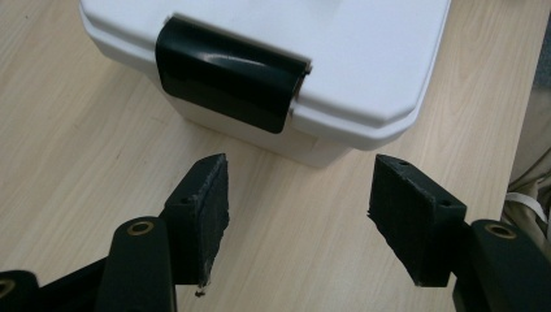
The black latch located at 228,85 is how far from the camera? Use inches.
Depth: 5.1 in.
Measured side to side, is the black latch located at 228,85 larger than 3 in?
Nope.
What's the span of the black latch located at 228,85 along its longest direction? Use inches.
close to 2.7 in
